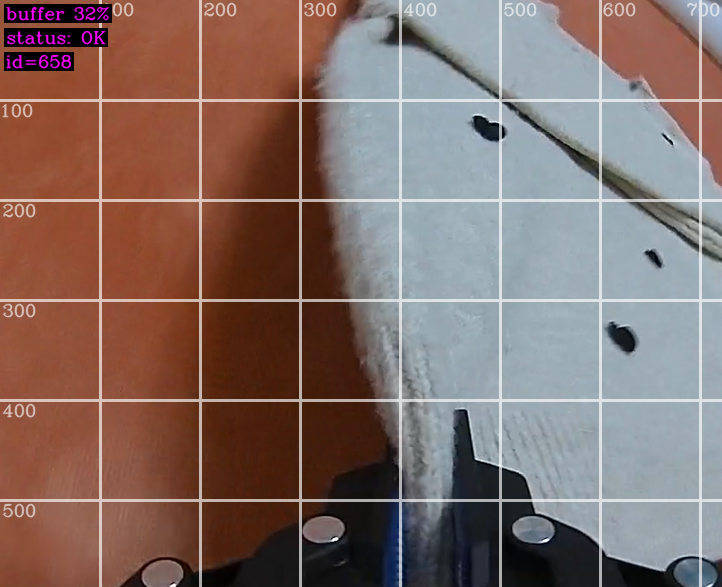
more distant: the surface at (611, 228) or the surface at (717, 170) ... the surface at (717, 170)
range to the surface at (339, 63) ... 24.4 centimetres
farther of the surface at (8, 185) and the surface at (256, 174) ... the surface at (256, 174)
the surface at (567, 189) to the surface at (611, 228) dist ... 4.1 centimetres
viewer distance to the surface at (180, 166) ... 21.6 centimetres
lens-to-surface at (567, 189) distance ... 29.7 centimetres
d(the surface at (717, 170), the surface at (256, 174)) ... 66.4 centimetres
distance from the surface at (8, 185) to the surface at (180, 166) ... 7.7 centimetres
